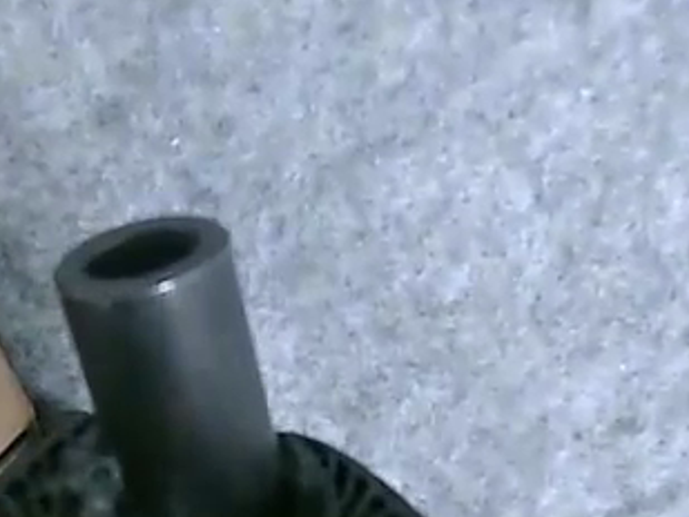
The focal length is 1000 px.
| the surface at x=580, y=212-the sleeve at x=168, y=375 closer to camera | the sleeve at x=168, y=375 |
| measured distance the surface at x=580, y=212 to the sleeve at x=168, y=375 | 8.9 cm |
| distance from camera to the surface at x=32, y=197 | 16.8 cm |
